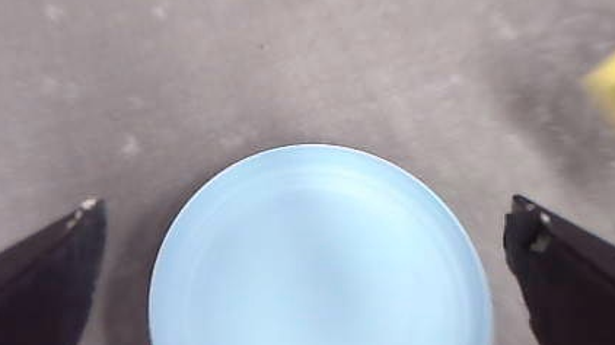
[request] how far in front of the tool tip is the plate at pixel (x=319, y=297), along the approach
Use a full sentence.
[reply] Projected onto the approach axis, the distance from the fingertips to the plate at pixel (x=319, y=297) comes to 9.2 in.
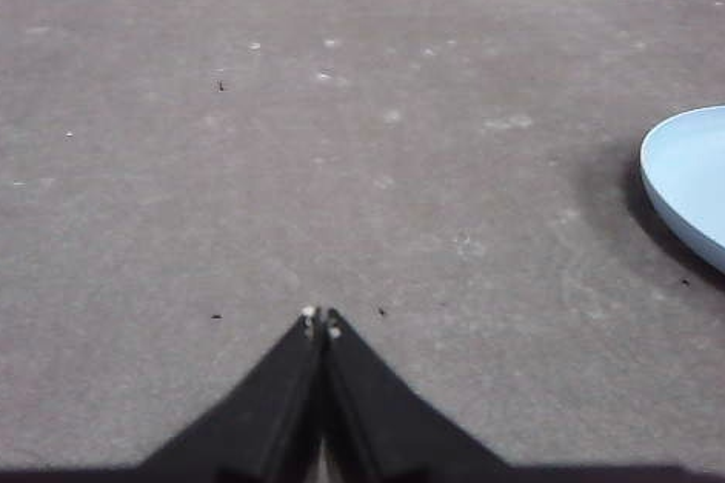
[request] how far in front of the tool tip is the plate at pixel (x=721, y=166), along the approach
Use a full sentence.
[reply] Projected onto the approach axis, the distance from the fingertips to the plate at pixel (x=721, y=166) comes to 10.8 in.
